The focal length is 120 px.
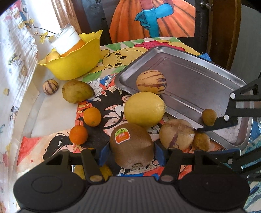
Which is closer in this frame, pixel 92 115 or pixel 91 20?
pixel 92 115

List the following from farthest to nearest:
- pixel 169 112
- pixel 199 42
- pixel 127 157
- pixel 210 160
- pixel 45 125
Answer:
pixel 199 42
pixel 45 125
pixel 169 112
pixel 127 157
pixel 210 160

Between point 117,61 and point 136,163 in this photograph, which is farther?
point 117,61

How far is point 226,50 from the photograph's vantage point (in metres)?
0.536

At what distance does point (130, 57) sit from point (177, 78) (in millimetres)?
186

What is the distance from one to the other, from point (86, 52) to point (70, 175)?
30.0cm

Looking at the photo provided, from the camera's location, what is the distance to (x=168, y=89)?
23.6 cm

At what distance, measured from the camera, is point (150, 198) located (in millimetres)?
43

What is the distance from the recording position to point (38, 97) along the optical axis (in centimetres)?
28.6

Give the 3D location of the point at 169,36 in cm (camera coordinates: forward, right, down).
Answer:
(65.2, 25.4, -51.4)

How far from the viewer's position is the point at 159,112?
0.162m

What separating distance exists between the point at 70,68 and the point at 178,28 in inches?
28.90

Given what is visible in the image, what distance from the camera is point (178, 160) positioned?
0.079m

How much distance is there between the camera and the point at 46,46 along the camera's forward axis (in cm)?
29.3

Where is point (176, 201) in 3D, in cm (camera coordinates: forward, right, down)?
(4.0, 2.0, 3.8)

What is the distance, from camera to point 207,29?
0.614 m

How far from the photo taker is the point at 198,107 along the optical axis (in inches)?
7.79

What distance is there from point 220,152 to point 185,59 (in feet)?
0.845

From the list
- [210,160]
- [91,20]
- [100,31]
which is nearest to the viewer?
[210,160]

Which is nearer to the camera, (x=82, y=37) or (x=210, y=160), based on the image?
(x=210, y=160)

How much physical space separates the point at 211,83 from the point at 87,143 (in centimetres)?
28.8

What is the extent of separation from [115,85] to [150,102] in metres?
0.140

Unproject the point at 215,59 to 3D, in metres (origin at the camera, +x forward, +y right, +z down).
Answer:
(0.690, 0.645, -0.411)
